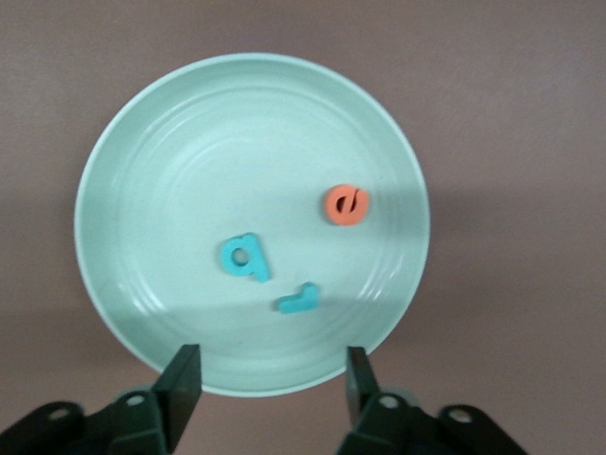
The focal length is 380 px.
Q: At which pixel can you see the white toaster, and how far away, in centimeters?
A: not found
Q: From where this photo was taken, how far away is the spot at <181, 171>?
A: 22.2 cm
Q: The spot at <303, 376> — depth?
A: 24.2 cm
